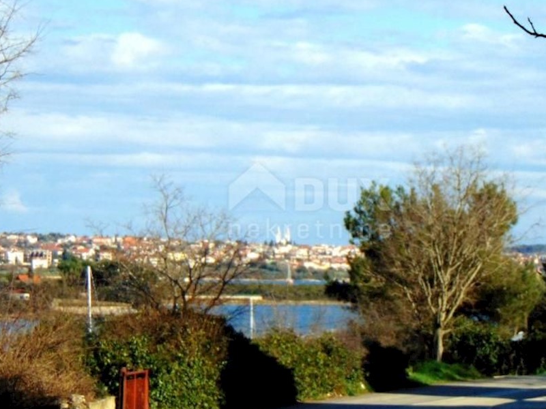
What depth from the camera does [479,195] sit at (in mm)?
51935

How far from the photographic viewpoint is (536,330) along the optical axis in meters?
49.2

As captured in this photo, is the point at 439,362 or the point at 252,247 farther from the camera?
the point at 439,362

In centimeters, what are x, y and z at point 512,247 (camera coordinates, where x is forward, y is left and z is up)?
(5378, -1216, -220)

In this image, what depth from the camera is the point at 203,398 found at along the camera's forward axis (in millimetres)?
27782

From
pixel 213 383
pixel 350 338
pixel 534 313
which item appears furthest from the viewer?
pixel 534 313

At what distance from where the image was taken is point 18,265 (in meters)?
30.4

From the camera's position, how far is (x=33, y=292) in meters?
23.9

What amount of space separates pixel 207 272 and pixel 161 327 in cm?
290

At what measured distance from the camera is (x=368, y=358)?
40295mm

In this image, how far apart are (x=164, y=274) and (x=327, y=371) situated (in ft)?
25.1

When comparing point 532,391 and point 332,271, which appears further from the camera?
point 332,271

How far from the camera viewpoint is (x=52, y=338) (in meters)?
21.1

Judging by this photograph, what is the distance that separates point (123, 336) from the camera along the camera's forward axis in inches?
1060

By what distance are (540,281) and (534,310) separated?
9.38 feet

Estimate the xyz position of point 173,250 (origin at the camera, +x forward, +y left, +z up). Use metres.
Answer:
(31.94, 2.98, -1.38)

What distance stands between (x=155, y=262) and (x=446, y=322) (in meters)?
23.5

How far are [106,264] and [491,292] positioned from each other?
2360 centimetres

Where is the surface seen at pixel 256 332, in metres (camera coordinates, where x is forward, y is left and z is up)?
(35.11, 0.53, -4.24)

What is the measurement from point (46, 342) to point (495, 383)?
26.1 metres

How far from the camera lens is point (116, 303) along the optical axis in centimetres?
3593

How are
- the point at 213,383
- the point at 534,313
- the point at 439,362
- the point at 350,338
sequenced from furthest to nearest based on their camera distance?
the point at 534,313 → the point at 439,362 → the point at 350,338 → the point at 213,383

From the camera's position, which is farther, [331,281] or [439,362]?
[331,281]
